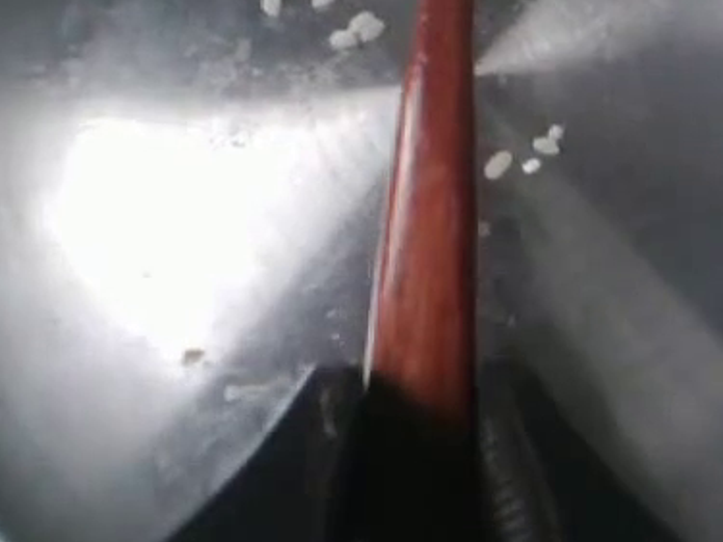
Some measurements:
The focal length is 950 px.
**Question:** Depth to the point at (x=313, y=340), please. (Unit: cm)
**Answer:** 14.6 centimeters

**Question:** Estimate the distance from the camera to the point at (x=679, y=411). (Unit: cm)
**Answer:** 13.3 centimeters

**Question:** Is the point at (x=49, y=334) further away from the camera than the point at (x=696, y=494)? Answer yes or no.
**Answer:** yes

